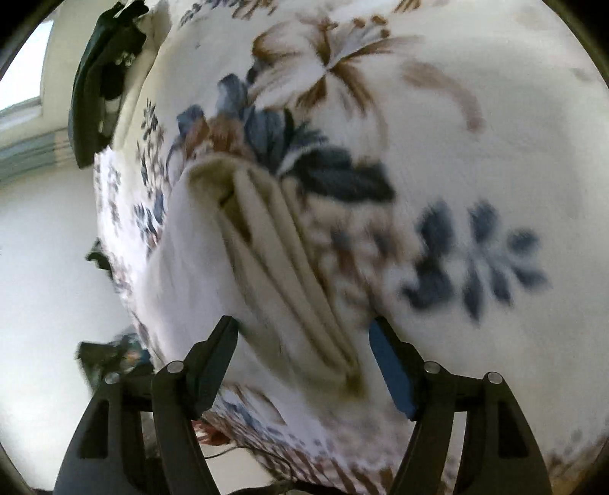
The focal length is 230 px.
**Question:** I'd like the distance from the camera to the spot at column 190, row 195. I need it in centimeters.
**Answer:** 11.7 centimeters

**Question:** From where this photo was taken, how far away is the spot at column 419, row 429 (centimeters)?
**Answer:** 4.4 centimeters

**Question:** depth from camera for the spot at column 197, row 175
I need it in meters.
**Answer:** 0.119 meters

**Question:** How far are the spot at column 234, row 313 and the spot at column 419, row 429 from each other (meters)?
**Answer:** 0.109 meters

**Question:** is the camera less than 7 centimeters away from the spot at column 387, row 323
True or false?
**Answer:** false

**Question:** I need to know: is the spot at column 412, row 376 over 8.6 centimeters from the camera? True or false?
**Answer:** false

